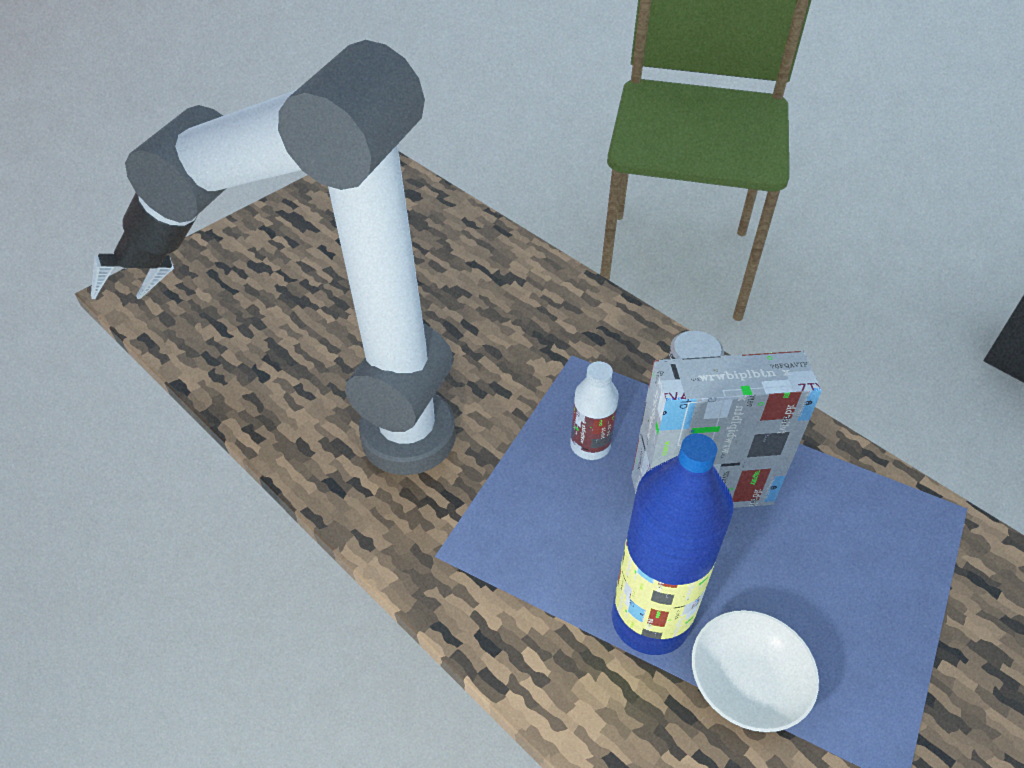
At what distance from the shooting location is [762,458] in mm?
976

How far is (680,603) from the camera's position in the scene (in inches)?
32.98

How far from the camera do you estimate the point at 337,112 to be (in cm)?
71.2

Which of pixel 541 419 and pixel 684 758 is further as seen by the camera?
pixel 541 419

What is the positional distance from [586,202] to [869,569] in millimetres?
1918

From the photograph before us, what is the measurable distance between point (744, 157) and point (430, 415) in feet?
4.50

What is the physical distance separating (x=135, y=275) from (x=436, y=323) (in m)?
0.48

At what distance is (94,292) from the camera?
3.712ft

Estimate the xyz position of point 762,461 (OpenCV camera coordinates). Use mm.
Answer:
(287, 89, 981)

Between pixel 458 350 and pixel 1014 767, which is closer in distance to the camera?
pixel 1014 767

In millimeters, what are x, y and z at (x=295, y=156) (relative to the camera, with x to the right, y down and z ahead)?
(-194, -204, 768)

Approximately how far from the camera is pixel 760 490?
3.367ft

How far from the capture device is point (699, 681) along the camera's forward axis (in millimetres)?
877

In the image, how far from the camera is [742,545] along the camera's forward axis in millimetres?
1016

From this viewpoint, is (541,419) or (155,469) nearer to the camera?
(541,419)

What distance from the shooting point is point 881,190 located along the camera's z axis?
9.151ft

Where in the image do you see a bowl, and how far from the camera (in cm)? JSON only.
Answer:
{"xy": [755, 671], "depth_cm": 90.9}

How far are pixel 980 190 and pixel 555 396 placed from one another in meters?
2.29
